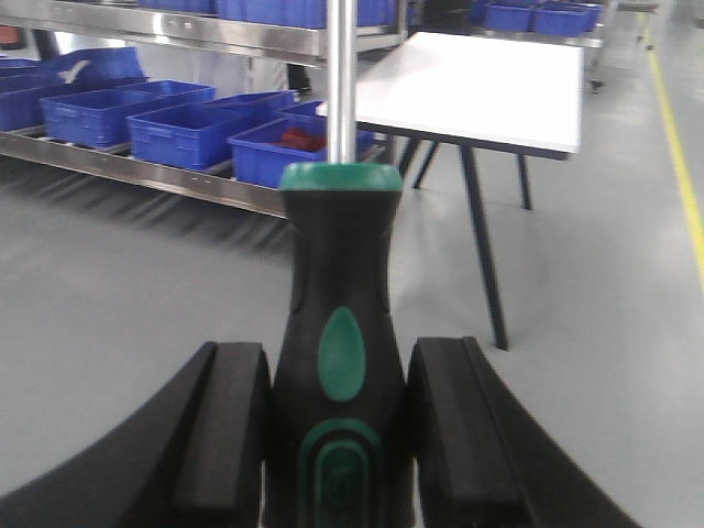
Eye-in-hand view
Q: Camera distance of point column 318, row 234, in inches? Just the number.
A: 4.2
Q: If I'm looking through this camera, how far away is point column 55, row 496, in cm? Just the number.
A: 6.4
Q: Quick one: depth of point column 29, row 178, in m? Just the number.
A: 2.740
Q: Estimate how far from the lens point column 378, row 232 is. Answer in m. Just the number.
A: 0.110
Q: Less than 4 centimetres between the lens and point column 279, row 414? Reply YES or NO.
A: NO.
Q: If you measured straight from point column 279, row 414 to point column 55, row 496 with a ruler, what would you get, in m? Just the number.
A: 0.045
